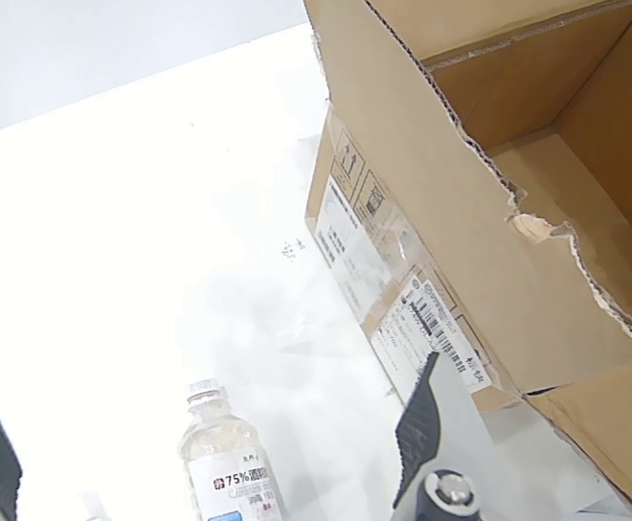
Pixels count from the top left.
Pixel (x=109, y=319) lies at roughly 16.4 inches from the camera.
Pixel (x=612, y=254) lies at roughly 20.4 inches from the camera.
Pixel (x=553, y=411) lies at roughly 10.5 inches from the camera.
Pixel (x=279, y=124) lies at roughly 21.8 inches from the camera.
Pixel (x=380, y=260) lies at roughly 14.5 inches from the camera.
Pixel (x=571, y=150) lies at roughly 22.4 inches from the camera.
